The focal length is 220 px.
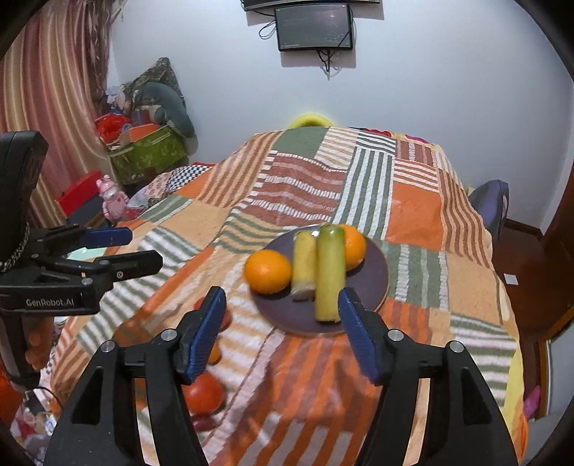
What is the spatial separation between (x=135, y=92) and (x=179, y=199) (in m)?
1.342

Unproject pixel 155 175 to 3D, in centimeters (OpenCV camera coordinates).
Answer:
(-66.1, -33.1, 101.5)

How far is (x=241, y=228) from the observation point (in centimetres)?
40.4

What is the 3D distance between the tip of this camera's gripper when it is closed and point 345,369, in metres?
0.138

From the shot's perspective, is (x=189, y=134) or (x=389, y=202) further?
(x=189, y=134)

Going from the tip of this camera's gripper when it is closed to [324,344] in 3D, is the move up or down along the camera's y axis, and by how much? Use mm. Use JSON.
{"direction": "down", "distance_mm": 81}

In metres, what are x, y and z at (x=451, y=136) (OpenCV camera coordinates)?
(0.993, -0.591, 0.900)

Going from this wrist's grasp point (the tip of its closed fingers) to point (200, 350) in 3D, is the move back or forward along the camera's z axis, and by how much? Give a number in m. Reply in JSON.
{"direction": "back", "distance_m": 0.059}

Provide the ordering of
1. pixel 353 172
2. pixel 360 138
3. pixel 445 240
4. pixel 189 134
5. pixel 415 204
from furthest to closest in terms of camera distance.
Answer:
pixel 189 134
pixel 360 138
pixel 353 172
pixel 415 204
pixel 445 240

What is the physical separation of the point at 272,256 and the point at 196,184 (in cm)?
34.6

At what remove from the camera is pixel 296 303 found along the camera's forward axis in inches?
10.95

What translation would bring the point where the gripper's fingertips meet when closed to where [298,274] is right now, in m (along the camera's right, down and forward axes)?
(0.022, 0.009, 0.144)

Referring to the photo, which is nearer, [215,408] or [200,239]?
[215,408]

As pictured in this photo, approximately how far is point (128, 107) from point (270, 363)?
1.775 metres

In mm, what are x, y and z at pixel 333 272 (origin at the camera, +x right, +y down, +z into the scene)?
(59, 39, 240)

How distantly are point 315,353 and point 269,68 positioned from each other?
4.427 ft

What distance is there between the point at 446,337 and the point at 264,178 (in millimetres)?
458

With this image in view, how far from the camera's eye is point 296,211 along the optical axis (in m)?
0.436

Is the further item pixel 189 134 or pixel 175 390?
pixel 189 134

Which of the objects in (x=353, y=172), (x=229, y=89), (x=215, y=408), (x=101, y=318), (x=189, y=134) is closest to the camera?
(x=215, y=408)

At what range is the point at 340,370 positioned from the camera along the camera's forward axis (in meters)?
0.196

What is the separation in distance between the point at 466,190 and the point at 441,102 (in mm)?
607

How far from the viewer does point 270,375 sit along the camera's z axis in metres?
0.201

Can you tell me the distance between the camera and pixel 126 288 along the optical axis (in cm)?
32.0

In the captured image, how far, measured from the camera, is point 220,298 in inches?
3.97

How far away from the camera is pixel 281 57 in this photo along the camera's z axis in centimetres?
93.4

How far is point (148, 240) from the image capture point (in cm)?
36.8
